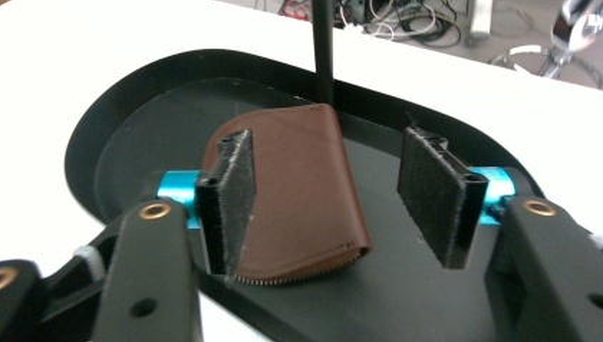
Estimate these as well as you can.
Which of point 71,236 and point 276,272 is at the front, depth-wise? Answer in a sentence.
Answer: Between point 71,236 and point 276,272, the lens is nearest to point 276,272.
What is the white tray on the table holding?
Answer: The tray is black; it holds a brown zipped case.
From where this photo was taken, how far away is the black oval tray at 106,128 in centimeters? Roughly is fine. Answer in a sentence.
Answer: By my estimate, the black oval tray at 106,128 is 23 centimeters from the camera.
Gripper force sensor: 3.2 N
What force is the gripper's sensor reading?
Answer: The gripper force sensor reads 3.2 N.
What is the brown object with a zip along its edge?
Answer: It is a zipped pouch or wallet that looks like leather.
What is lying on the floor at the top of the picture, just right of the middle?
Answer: It is a tangle of cables.
